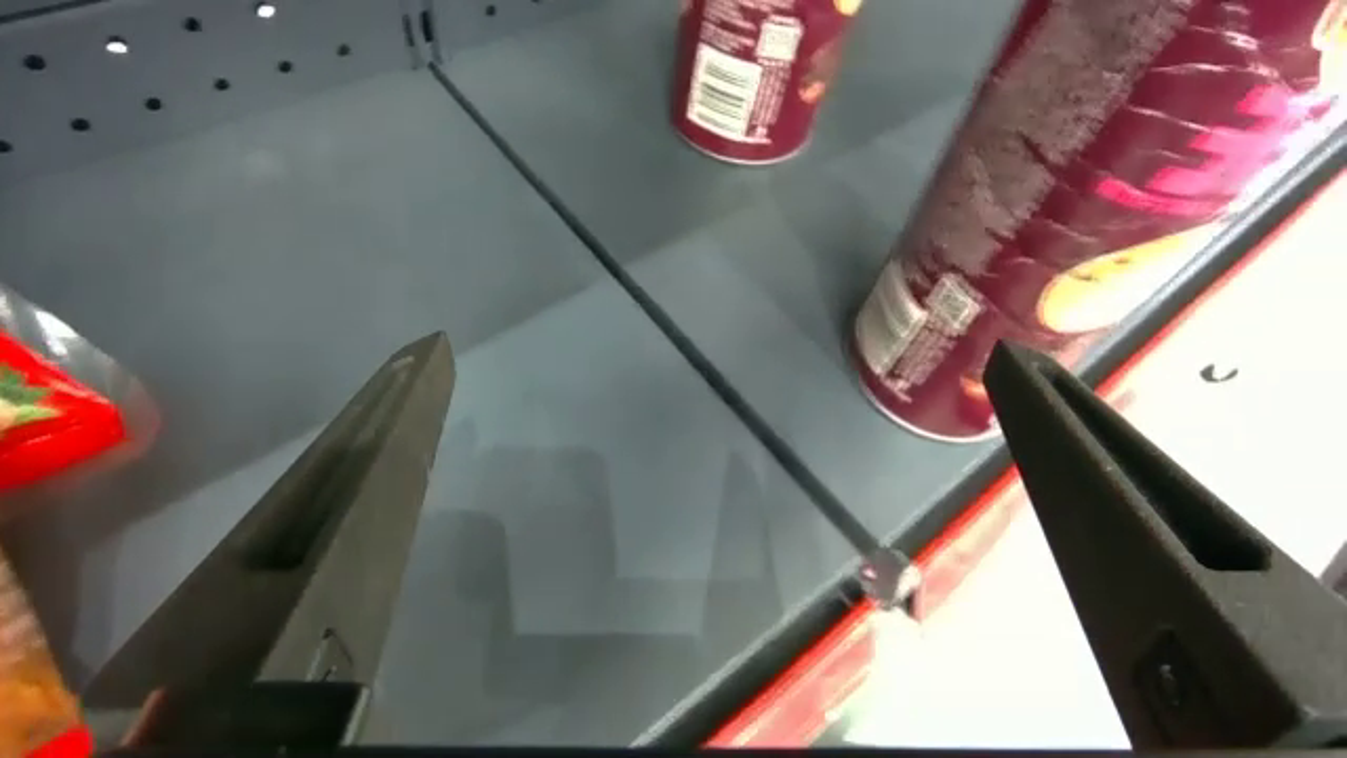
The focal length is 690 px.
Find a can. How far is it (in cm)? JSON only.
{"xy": [760, 45], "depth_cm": 26.0}
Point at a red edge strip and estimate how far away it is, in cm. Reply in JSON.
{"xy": [783, 719], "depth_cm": 19.7}
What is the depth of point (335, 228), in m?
0.27
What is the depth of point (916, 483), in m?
0.23
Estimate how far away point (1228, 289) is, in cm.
31.6
